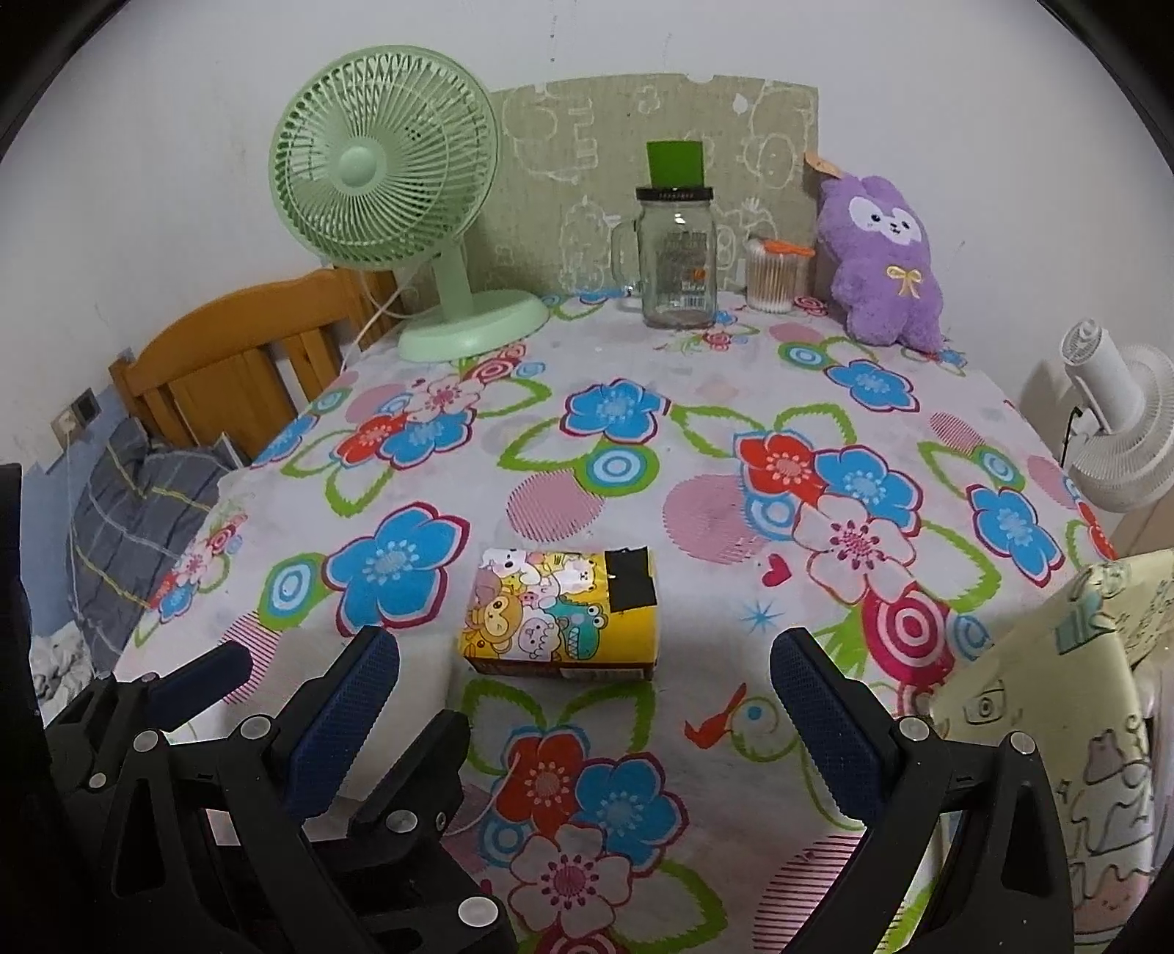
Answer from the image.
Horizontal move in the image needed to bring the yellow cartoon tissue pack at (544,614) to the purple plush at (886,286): right.
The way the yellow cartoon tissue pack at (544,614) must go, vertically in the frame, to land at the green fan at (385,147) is up.
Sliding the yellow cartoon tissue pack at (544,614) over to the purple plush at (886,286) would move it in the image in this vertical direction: up.
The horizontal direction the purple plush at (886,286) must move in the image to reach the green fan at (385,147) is left.
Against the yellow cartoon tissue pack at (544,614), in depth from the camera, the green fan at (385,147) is farther.
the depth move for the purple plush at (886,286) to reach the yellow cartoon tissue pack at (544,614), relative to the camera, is closer
